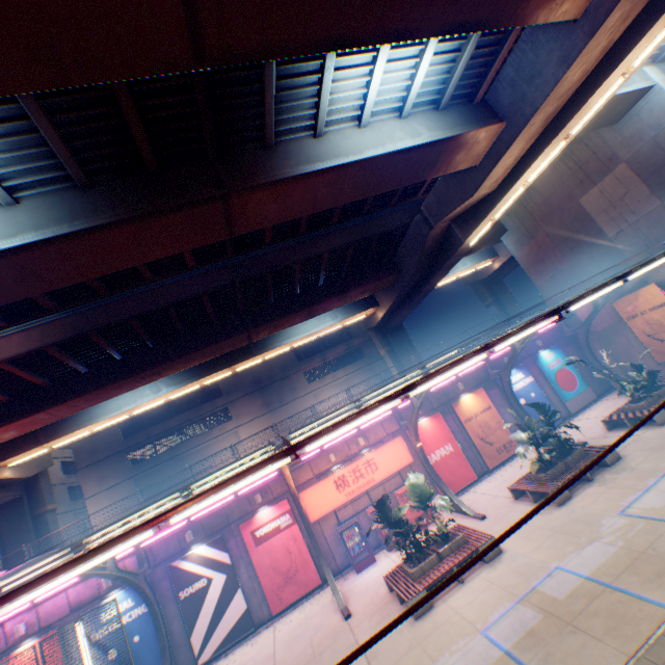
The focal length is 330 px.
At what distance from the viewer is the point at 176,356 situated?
61.5ft

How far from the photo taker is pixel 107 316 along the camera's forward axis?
1552 centimetres

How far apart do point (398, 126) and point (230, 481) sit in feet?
41.2

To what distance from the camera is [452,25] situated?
8.34m

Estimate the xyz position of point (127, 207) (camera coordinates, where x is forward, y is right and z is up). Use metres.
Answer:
(9.02, -5.56, 3.39)

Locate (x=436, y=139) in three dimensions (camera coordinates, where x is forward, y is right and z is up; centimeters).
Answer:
(1212, 381, 703)

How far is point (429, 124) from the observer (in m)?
12.4

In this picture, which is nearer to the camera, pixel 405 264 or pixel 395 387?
pixel 395 387

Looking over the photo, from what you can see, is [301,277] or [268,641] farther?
[301,277]

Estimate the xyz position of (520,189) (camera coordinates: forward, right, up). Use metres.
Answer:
(15.91, 8.97, 6.83)

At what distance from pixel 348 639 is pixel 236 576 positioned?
6.95m

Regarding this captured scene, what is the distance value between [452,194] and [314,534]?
715 inches

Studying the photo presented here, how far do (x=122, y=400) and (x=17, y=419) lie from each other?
619 centimetres

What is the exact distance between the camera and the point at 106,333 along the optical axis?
16438mm

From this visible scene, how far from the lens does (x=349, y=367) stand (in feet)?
140

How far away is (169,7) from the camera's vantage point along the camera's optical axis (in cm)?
561

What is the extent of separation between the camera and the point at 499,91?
12.8m

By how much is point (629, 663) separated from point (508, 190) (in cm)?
1617

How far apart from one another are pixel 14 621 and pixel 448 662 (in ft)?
59.3

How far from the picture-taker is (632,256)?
1973 cm

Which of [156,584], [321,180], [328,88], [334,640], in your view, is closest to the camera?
[328,88]

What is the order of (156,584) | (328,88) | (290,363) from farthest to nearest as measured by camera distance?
(290,363) → (156,584) → (328,88)

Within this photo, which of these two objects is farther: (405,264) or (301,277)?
(405,264)
